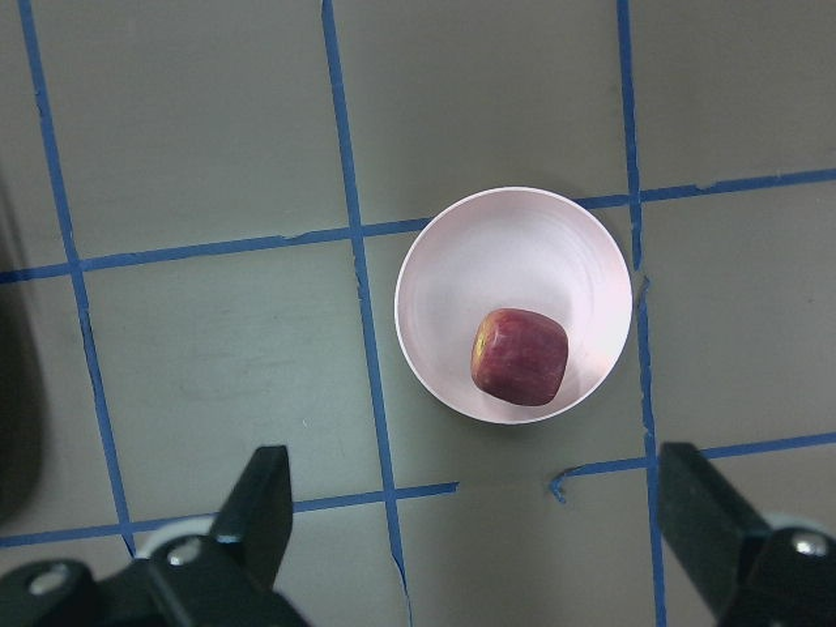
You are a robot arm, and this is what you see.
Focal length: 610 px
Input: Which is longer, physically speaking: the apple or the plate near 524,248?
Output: plate
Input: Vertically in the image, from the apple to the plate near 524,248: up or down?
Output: up
